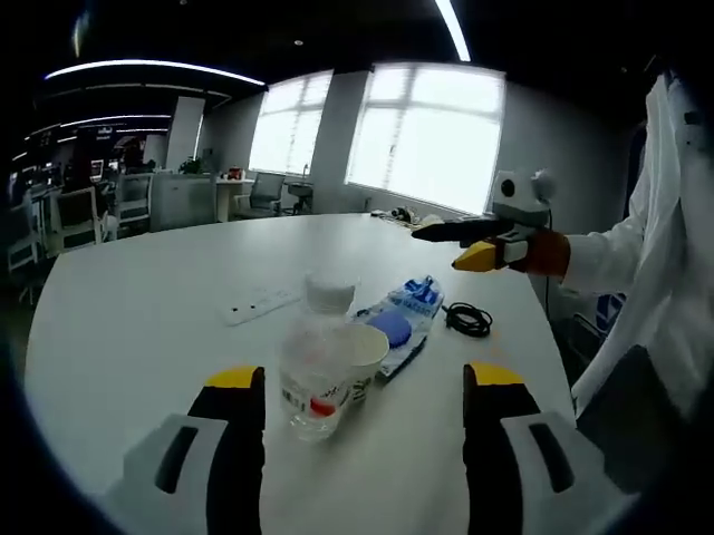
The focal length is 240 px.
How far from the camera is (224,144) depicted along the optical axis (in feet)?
13.719

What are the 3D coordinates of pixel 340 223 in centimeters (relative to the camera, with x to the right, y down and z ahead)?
(-12.0, -21.0, 118.2)

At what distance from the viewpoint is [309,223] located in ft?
3.460

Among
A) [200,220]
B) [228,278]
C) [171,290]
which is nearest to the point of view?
[171,290]

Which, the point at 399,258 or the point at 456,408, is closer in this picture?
the point at 456,408

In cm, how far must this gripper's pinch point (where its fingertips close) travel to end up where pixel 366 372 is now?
10.8

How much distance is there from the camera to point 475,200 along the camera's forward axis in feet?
7.174

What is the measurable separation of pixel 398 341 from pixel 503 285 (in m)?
0.640

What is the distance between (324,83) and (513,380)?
3955mm

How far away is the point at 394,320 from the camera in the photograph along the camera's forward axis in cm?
41.2

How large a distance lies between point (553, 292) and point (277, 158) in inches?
169.62

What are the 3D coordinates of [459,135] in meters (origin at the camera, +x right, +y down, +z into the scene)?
(1.013, -1.385, 2.099)

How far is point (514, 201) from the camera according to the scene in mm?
246

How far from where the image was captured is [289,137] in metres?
3.277

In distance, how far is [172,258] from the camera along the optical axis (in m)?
0.451

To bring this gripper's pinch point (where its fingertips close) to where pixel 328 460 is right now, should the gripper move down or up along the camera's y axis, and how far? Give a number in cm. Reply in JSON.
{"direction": "down", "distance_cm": 13.9}

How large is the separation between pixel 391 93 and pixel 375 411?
10.262ft

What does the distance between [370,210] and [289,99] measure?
2564 mm

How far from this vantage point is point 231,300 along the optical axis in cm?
37.7

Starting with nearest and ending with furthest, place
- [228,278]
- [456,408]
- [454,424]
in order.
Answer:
[454,424] < [456,408] < [228,278]

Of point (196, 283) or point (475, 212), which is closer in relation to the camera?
point (196, 283)

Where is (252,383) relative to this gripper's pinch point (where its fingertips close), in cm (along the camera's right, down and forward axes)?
(-4.6, 0.2, -3.9)

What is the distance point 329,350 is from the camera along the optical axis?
5.74 inches

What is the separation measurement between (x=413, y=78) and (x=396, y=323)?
2991mm

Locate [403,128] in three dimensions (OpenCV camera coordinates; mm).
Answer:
(452, -1586, 2390)

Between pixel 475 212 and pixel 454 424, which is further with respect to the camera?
pixel 475 212

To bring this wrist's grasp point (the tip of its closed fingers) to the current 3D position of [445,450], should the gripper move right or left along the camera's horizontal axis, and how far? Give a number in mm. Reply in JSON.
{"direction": "right", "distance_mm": 93}
